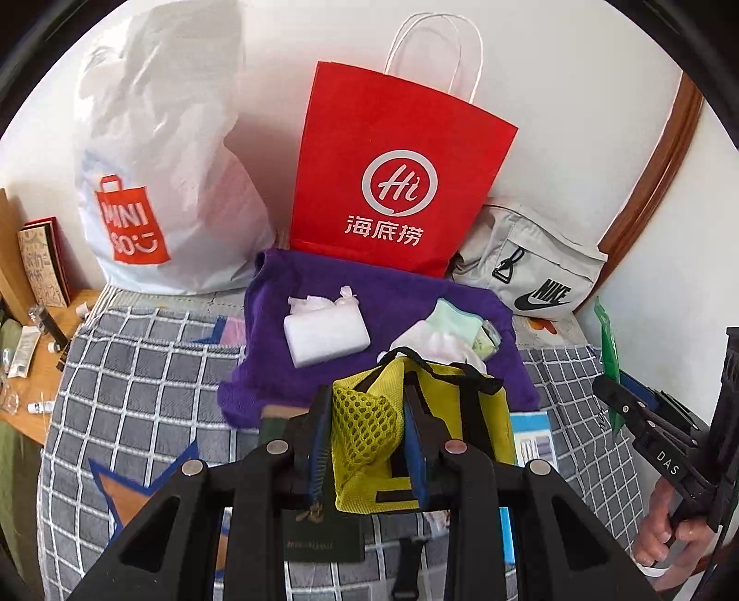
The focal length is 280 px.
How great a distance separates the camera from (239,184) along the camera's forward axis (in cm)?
24.3

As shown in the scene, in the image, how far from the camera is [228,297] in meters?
0.320

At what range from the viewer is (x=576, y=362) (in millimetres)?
432

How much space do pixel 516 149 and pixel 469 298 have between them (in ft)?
0.887

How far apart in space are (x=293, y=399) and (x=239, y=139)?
1.134ft

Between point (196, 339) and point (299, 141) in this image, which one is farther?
point (299, 141)

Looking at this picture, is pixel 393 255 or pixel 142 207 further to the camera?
pixel 393 255

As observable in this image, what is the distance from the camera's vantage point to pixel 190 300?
0.300 meters

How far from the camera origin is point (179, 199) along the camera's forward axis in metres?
0.181

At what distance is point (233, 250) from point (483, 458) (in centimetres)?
29.6

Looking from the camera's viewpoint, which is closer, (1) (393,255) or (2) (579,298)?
(1) (393,255)

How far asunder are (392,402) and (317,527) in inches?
4.92

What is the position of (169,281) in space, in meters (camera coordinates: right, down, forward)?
(-0.220, -0.044, 0.263)

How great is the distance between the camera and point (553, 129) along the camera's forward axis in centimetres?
31.9

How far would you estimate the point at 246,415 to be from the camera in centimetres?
20.9

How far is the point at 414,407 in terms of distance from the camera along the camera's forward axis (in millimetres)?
97

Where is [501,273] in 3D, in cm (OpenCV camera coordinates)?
(21.1, -7.3, 39.9)

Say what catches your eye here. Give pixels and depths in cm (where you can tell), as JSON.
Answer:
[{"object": "white sponge block", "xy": [325, 331], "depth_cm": 28.1}, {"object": "purple towel", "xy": [369, 323]}, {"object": "bed cover", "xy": [138, 393], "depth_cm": 21.6}, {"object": "white shopping bag", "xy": [161, 184], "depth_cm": 16.5}, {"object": "red bag", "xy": [402, 184], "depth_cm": 28.6}, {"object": "yellow pouch", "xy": [369, 416], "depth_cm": 10.1}]
